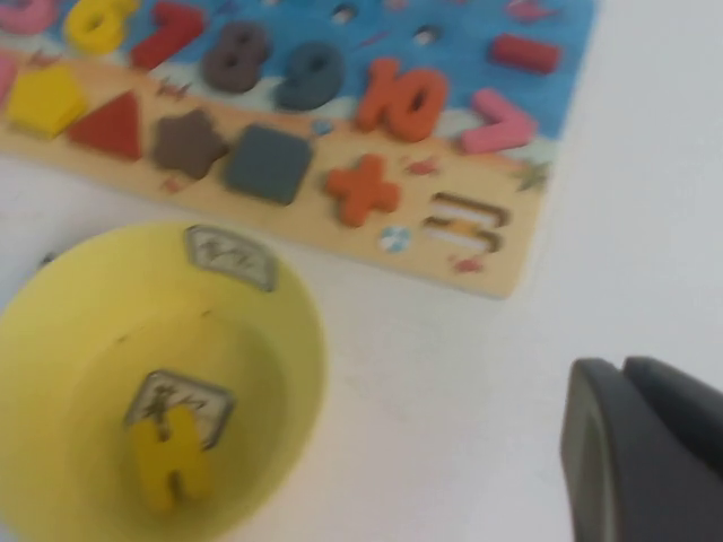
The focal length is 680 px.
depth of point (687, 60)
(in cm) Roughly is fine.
35
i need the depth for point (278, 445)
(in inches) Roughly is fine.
10
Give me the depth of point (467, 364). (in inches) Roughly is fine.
11
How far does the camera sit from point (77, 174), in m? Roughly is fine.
0.32
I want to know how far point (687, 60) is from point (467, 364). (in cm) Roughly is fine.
20
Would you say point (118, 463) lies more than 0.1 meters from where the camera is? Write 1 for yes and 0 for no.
1
